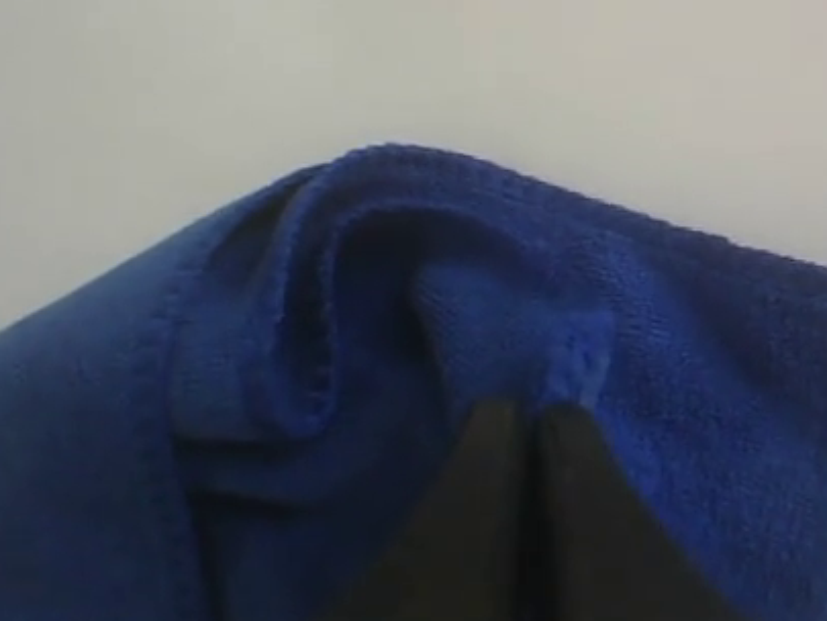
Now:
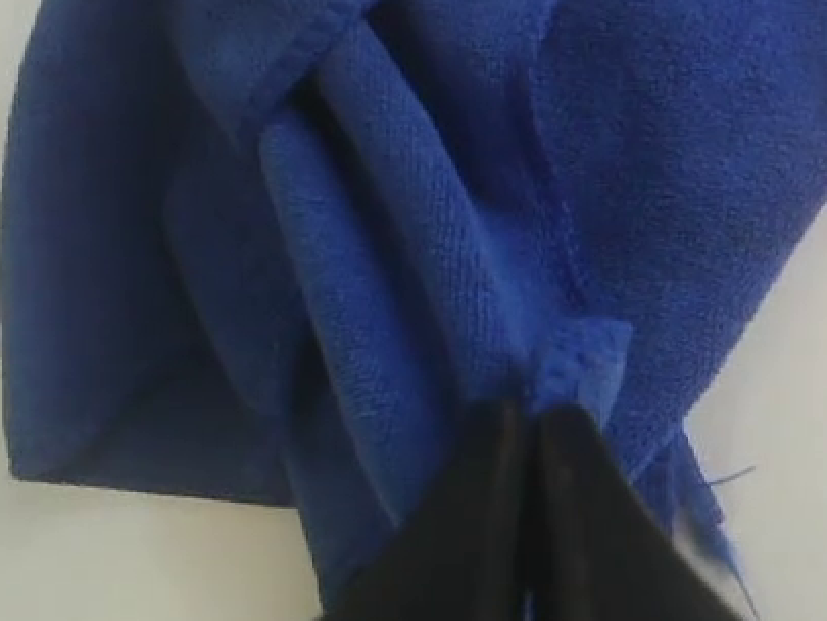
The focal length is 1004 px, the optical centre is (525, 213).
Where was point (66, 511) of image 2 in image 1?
out of view
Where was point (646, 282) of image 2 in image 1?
out of view
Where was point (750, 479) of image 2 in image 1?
out of view
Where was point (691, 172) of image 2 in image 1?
out of view
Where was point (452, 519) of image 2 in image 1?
on the gripper
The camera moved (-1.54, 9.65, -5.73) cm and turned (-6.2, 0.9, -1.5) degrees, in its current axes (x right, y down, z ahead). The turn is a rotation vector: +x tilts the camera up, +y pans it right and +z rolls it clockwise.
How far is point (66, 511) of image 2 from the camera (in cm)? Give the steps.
Same point in image 1: out of view, so can't triangulate
Depth by eye ≈ 26.2 cm
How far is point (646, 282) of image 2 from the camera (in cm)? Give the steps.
Same point in image 1: out of view, so can't triangulate
Depth by eye ≈ 21.3 cm
